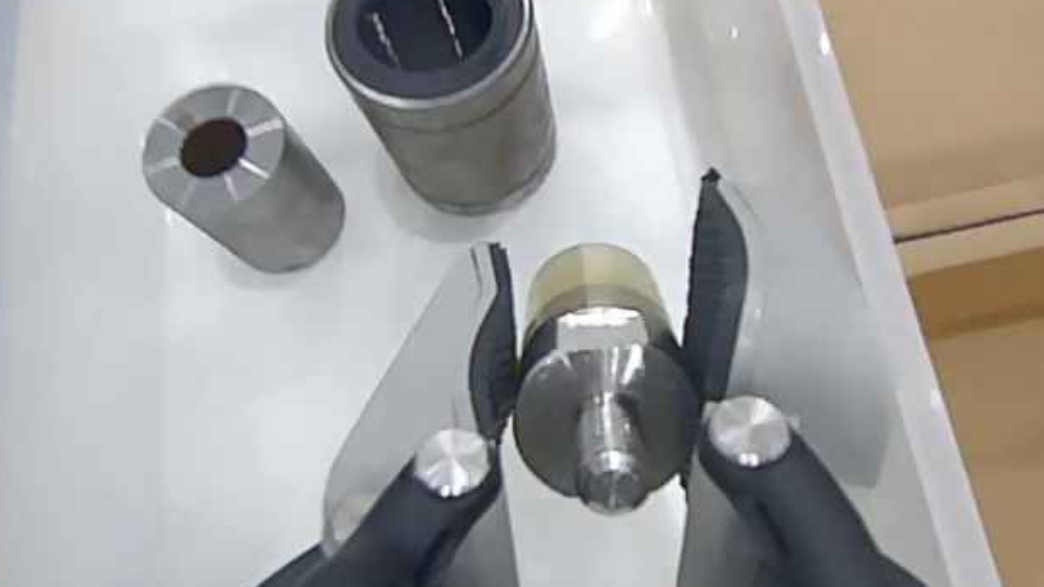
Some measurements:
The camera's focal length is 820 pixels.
- Need the smaller steel cylinder at (240, 182)'s length.
- Probably 6.0 centimeters.
- The smaller steel cylinder at (240, 182) to the thick steel sleeve at (445, 85), how far?
- Around 6.2 centimeters.
- Range to the thick steel sleeve at (445, 85)?
- About 19.1 centimeters from the camera.
